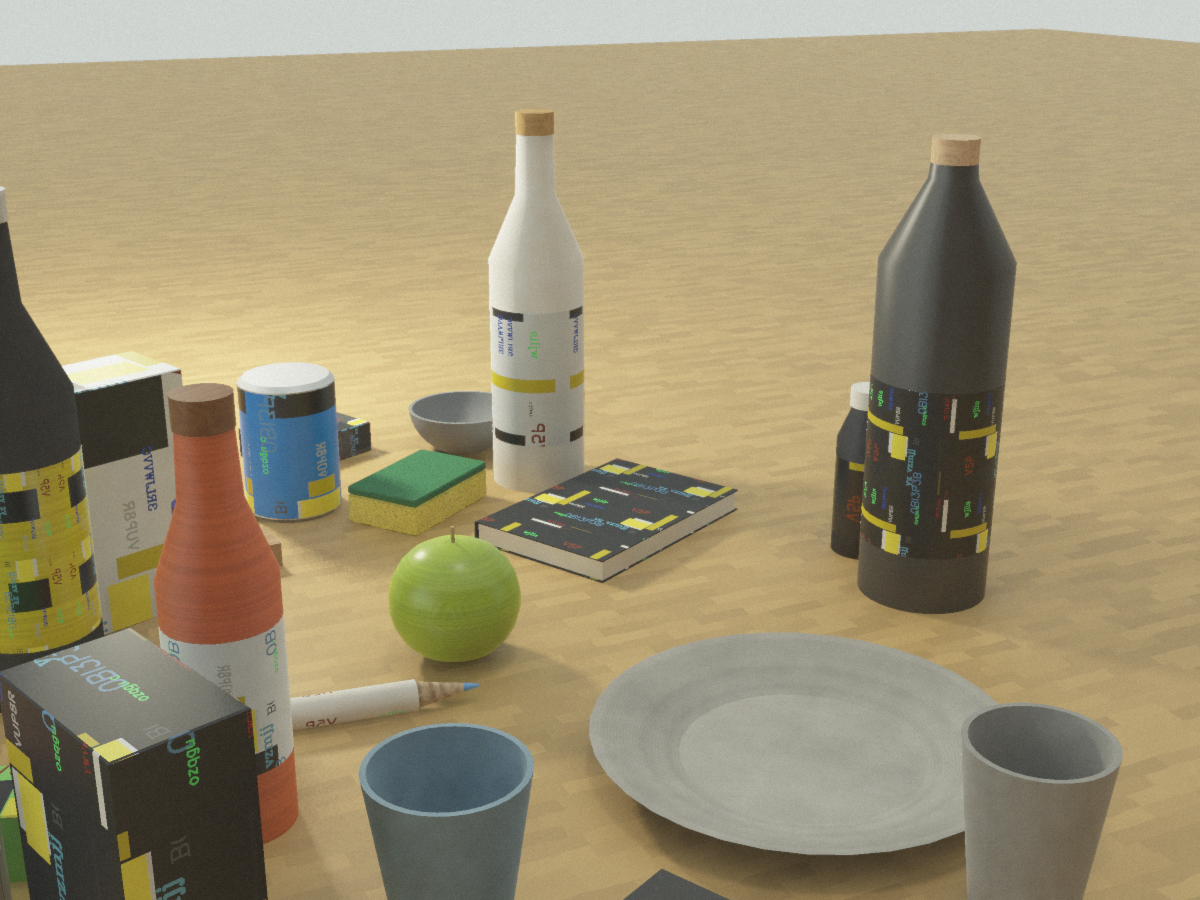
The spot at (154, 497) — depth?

971 millimetres

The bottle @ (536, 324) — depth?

1164 millimetres

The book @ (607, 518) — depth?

1115 millimetres

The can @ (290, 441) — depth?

1125 millimetres

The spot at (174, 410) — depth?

686 millimetres

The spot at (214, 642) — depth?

706 millimetres

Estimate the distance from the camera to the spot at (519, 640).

963 millimetres

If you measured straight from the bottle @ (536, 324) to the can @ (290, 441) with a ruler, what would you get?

210 millimetres

